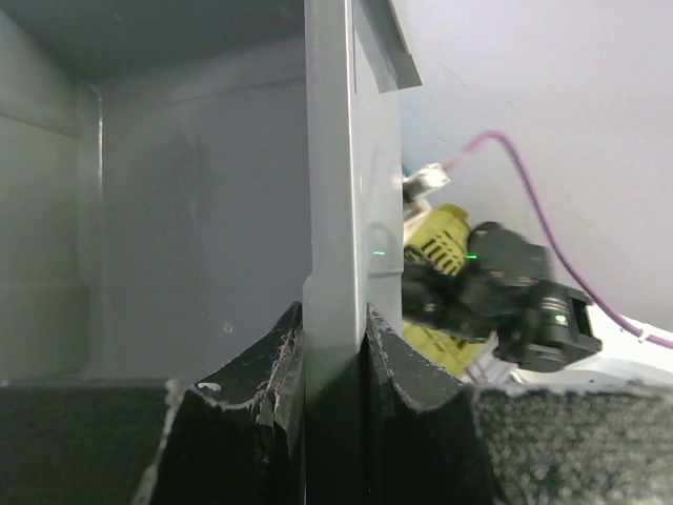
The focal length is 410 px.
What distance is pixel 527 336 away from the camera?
36.8cm

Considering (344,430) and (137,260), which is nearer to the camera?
(344,430)

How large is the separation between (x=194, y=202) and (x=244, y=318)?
0.078 meters

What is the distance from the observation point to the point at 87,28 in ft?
0.820

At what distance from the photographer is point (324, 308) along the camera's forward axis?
0.109 meters

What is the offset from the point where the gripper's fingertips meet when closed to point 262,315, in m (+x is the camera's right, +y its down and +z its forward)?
(-0.042, 0.014, 0.080)

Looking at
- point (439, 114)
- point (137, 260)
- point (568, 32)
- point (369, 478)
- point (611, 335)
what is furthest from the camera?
point (439, 114)

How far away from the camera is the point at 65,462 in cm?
3.0

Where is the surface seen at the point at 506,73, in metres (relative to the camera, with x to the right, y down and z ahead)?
(0.308, -0.334, 0.745)

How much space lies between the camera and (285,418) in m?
0.075

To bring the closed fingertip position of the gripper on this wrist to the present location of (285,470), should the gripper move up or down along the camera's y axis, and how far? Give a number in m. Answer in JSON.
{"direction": "down", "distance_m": 0.022}

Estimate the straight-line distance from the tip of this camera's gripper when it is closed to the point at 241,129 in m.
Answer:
0.143

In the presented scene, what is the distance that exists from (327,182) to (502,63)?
775mm

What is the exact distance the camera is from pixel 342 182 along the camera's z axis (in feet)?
0.363

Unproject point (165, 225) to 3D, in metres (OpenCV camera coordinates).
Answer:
(-0.108, -0.019, 0.259)

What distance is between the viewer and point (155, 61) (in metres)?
0.260

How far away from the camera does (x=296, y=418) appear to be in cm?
9.1

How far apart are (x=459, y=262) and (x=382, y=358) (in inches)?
27.65

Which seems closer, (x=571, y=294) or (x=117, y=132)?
(x=117, y=132)

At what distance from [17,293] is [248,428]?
0.279 meters

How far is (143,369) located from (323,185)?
0.706ft

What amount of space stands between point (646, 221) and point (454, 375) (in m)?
0.413

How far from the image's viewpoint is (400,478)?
62mm

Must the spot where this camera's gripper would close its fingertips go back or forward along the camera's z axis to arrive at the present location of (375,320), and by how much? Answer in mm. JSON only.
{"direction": "back", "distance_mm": 34}

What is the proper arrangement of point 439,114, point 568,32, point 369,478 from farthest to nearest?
point 439,114 > point 568,32 > point 369,478

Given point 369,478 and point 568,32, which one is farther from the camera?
point 568,32

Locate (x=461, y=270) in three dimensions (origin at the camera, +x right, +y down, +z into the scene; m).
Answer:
(0.107, 0.012, 0.356)
